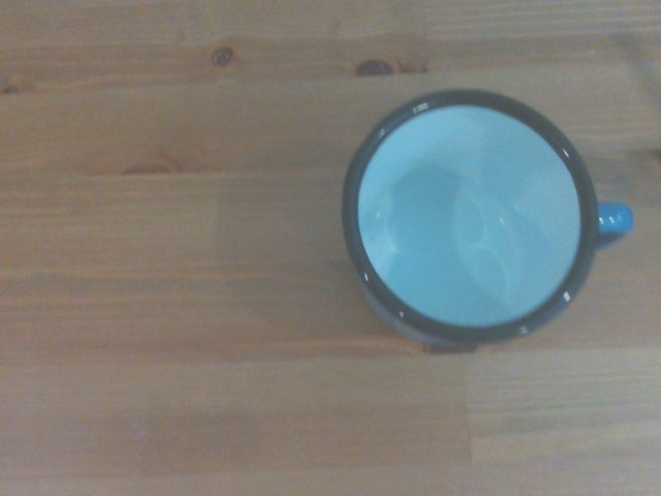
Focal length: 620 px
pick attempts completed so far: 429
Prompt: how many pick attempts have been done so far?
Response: 429 pick attempts

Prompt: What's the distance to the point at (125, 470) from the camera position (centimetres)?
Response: 28.4 cm

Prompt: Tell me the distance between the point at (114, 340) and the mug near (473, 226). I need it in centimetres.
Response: 17.7 cm

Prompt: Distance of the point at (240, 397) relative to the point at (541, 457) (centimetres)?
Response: 13.8 cm

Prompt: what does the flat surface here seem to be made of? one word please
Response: wood

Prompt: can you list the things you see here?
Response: a mug with a dark rim, a light blue inside and a blue handle, sitting on a wooden surface.

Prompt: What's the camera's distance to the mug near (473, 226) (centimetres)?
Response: 28.5 cm

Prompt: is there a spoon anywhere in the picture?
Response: no, there's no spoon

